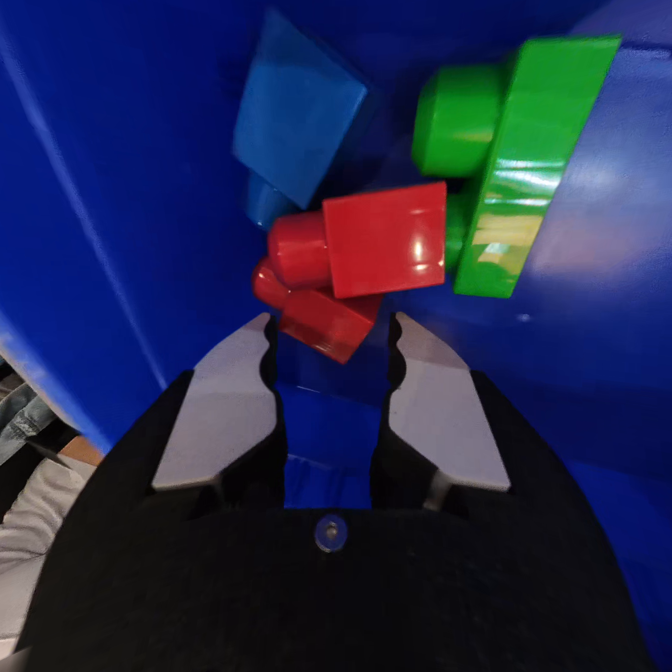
> Can you tell me which is farther away, the point at <592, 352> or the point at <71, 266>?
The point at <592, 352>
> Depth of the point at <287, 241> from the viewer in cm?
8.8 cm
> For this image, determine the depth of the point at <220, 211>. In cm, please.
10.9 cm
> Give me the range from the camera to the point at <443, 397>. In cm, please.
8.1 cm
